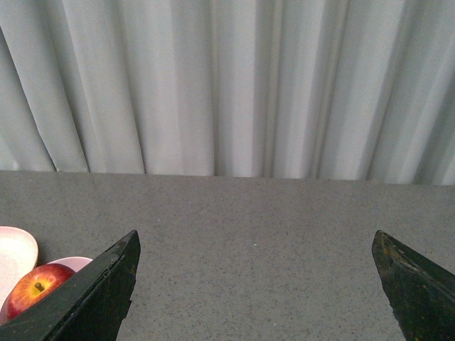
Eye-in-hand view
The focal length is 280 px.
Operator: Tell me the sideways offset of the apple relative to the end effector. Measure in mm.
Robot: left 222
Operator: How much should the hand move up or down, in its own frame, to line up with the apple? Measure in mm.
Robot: down 201
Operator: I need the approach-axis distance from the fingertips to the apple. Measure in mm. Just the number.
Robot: 148
